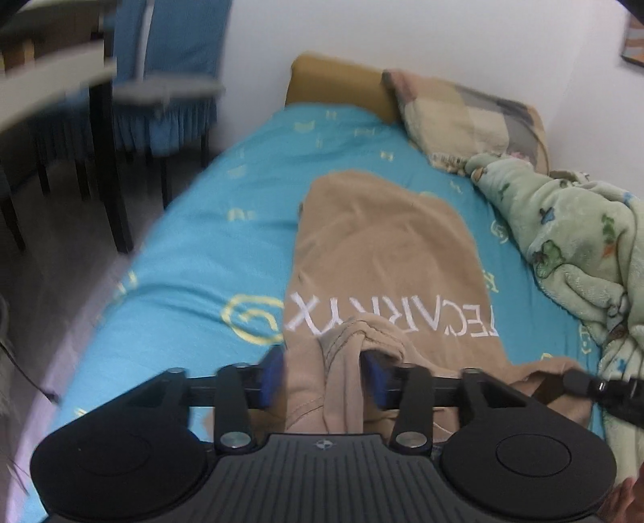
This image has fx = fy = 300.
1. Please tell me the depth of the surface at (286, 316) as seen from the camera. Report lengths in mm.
281 millimeters
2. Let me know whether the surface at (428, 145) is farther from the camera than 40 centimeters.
yes
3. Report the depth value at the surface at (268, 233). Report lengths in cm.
36.5 centimeters
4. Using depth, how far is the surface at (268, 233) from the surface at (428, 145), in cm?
63.9 centimeters
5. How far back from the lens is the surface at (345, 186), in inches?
13.6 inches
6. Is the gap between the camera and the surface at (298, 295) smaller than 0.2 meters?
no
